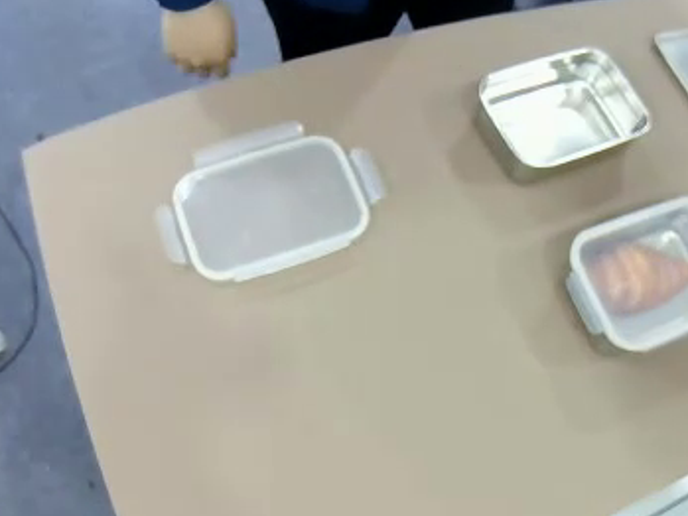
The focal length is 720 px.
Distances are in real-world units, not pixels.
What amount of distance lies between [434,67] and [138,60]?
1294 mm

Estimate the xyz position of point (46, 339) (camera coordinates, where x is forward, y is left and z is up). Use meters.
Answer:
(1.574, 0.700, -0.175)

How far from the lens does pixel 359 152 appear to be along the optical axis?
77.0 centimetres

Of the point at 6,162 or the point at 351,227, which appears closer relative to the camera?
the point at 351,227

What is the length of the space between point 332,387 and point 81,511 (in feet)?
3.403

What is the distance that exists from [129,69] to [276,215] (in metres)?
1.342

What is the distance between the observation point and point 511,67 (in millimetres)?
767

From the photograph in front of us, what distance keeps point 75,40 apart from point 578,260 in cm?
170.6

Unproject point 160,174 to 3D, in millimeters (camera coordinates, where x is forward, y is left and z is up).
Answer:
(751, 196, 92)

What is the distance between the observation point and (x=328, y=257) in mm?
725

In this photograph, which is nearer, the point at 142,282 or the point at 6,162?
the point at 142,282

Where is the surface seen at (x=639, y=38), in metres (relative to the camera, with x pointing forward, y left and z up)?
(0.887, -0.392, 0.309)

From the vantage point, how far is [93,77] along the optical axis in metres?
1.858

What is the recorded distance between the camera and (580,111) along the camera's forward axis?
2.702ft

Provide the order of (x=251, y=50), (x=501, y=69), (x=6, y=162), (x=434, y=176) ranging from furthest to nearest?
1. (x=251, y=50)
2. (x=6, y=162)
3. (x=501, y=69)
4. (x=434, y=176)

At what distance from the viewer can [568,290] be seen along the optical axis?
71.4cm

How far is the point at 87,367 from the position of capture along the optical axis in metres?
0.664

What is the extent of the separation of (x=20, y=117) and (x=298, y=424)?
152.1 cm

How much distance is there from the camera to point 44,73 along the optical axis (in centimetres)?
185.6

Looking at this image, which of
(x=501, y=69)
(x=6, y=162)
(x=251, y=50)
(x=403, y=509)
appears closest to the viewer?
(x=403, y=509)

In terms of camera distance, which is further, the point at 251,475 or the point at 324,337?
the point at 324,337

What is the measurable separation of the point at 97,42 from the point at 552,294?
1.635 meters

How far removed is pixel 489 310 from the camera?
2.339ft
